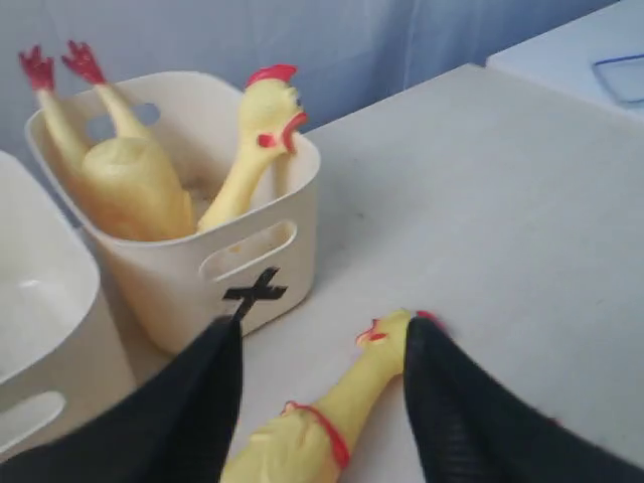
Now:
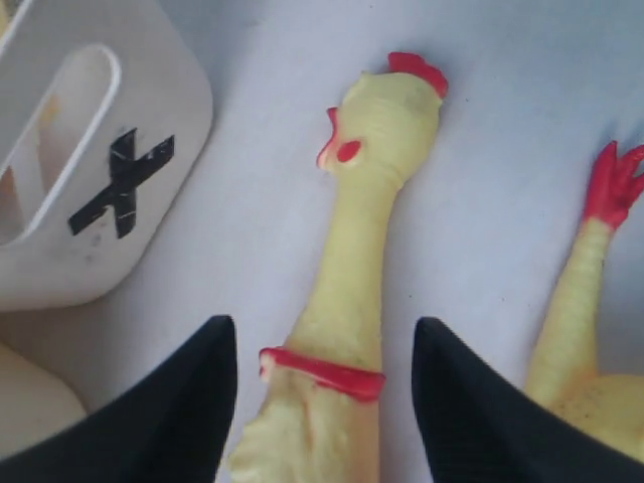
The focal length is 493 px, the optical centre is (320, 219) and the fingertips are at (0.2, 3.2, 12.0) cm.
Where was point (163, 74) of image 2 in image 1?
[303, 253]
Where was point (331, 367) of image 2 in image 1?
[326, 421]
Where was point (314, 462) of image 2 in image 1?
[299, 452]
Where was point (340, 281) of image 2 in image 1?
[348, 390]
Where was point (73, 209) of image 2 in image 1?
[233, 285]
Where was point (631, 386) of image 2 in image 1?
out of view
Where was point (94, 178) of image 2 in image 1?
[249, 278]
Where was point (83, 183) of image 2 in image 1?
[245, 275]
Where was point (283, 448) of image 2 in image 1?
[287, 434]
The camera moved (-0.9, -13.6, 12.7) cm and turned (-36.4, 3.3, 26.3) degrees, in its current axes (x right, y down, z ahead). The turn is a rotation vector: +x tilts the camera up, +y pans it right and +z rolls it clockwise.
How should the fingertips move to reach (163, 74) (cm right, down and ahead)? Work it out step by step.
In image 1: (303, 253)
Lens distortion: small
With the camera's turn undone = (303, 253) rotated by (36.4, -3.3, -26.3) degrees = (208, -68)
Shift in y = -68 - 74 = -142 px
Pixels from centre = -68 - 219 = -287 px
Depth = (focal length * move down - pixels from centre * move ahead) / shift = (493 * (-13.6) - (-287) * 12.7) / (-142) = (-6704.8 - (-3644.9)) / (-142) = -3059.9 / (-142) = 21.5 cm
Right of the camera = (x - centre x) * depth / focal length = (163 - 320) * 21.5 / 493 = -6.8 cm
Down from the camera = (y - centre y) * depth / focal length = (74 - 219) * 21.5 / 493 = -6.3 cm
Offset = (right, down, depth) - fingertips = (-6.8, -6.3, 21.5) - (0.2, 3.2, 12.0) = (-7.0, -9.5, 9.5) cm
If I closed now, would that point be between the fingertips? no
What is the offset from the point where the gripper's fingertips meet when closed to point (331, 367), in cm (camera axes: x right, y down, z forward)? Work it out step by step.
In image 1: (326, 421)
Lens distortion: small
With the camera's turn undone = (326, 421) rotated by (36.4, -3.3, -26.3) degrees = (312, 90)
Shift in y = 90 - 367 = -277 px
Pixels from centre = 90 - 219 = -129 px
Depth = (focal length * move down - pixels from centre * move ahead) / shift = (493 * (-13.6) - (-129) * 12.7) / (-277) = (-6704.8 - (-1638.3)) / (-277) = -5066.5 / (-277) = 18.3 cm
Right of the camera = (x - centre x) * depth / focal length = (331 - 320) * 18.3 / 493 = 0.4 cm
Down from the camera = (y - centre y) * depth / focal length = (367 - 219) * 18.3 / 493 = 5.5 cm
Offset = (right, down, depth) - fingertips = (0.4, 5.5, 18.3) - (0.2, 3.2, 12.0) = (0.2, 2.3, 6.3) cm
If I closed now, would that point be between the fingertips? no
